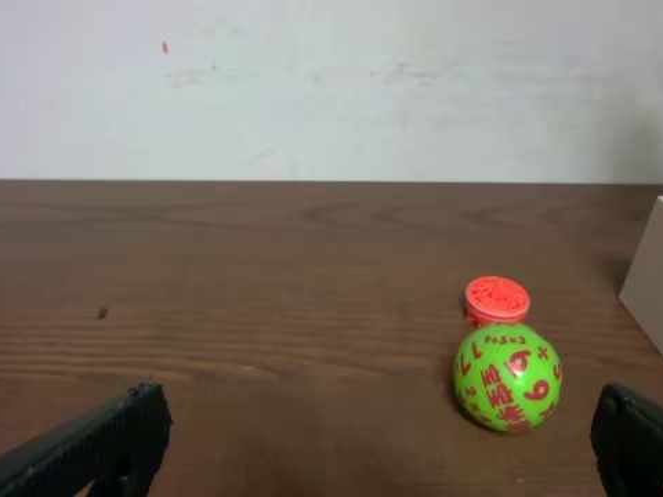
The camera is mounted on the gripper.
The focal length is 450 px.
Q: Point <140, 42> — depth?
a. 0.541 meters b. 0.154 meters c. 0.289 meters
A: a
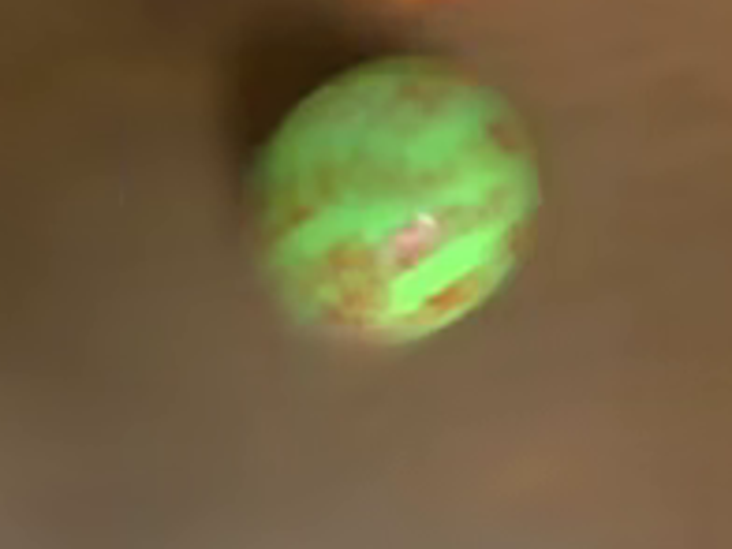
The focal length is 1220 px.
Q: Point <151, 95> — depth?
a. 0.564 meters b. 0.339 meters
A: b
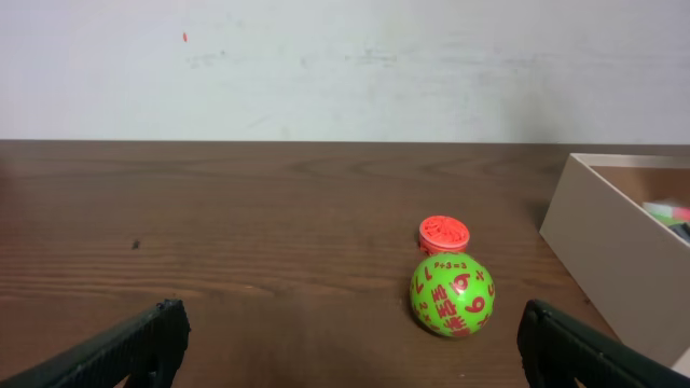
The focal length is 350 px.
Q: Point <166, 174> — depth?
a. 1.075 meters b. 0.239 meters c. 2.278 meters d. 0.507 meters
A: d
